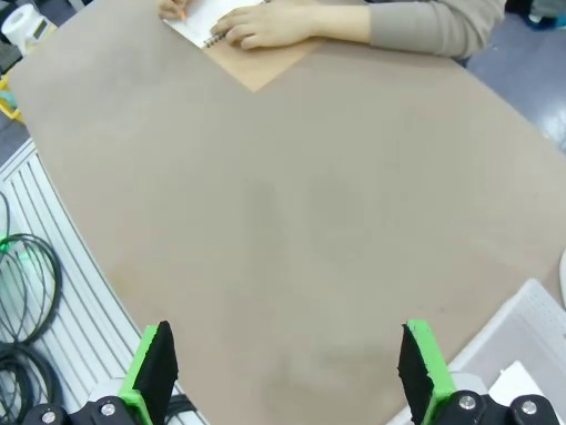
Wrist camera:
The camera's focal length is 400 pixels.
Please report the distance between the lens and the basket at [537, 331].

Approximately 400 millimeters.

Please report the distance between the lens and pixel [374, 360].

Approximately 429 millimeters.

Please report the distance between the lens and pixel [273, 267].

Approximately 484 millimeters.

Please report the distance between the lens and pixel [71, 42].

Approximately 701 millimeters.

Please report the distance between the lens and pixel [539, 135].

Approximately 500 millimeters.

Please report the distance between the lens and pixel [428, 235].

Approximately 472 millimeters.

